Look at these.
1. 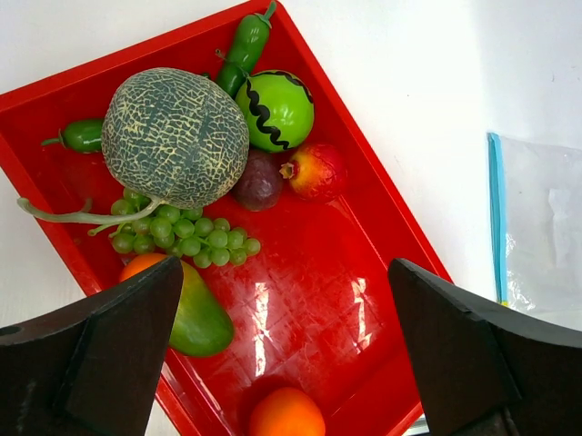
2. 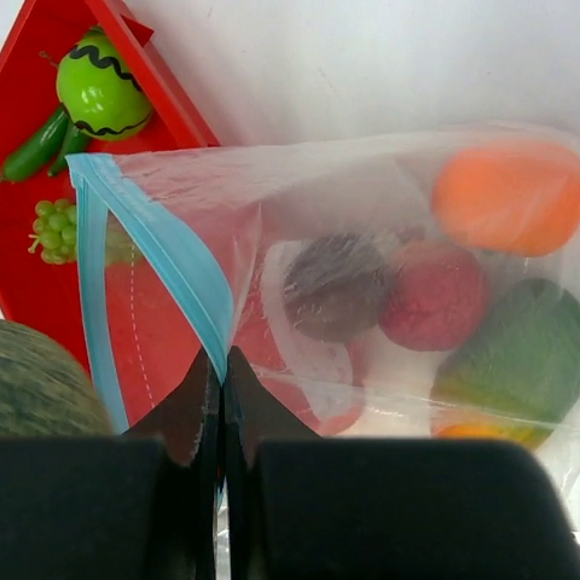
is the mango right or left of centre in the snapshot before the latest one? left
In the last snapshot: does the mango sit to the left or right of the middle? right
